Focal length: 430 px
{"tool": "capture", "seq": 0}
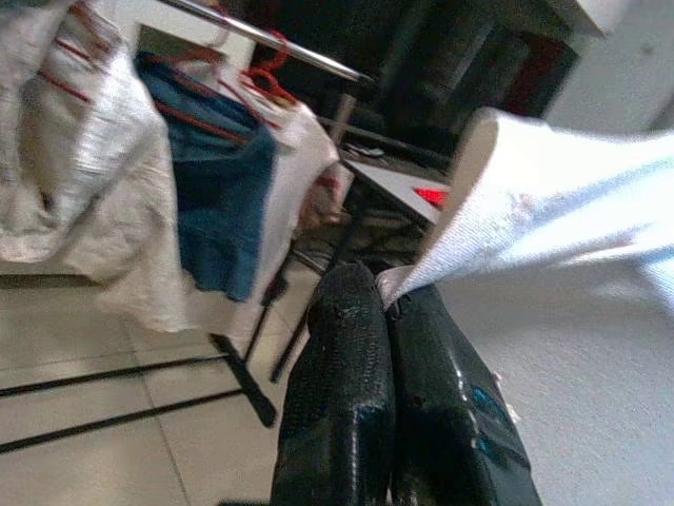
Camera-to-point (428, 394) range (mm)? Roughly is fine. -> 60 mm.
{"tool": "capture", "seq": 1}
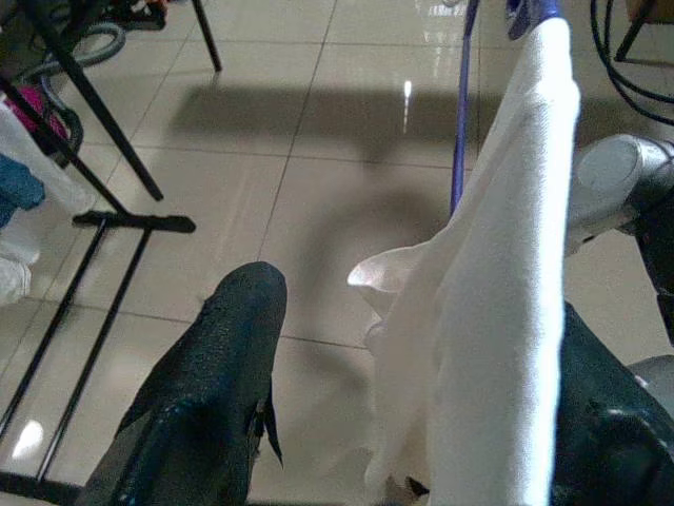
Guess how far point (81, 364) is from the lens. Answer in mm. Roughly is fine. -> 970 mm.
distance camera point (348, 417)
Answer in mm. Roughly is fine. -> 908 mm.
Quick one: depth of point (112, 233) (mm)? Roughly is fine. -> 1130 mm.
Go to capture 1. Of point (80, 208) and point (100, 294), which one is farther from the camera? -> Point (100, 294).
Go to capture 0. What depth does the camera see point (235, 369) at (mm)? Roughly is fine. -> 1172 mm.
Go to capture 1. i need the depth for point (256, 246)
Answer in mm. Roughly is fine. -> 1097 mm.
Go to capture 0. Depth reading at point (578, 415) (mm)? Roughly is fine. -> 104 mm.
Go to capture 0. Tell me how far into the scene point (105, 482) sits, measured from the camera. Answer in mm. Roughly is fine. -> 829 mm.
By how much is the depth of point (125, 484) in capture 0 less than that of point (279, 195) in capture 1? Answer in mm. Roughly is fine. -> 332 mm.
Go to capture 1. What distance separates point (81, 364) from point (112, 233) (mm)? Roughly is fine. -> 347 mm.
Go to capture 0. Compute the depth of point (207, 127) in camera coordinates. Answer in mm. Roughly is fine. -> 744 mm.
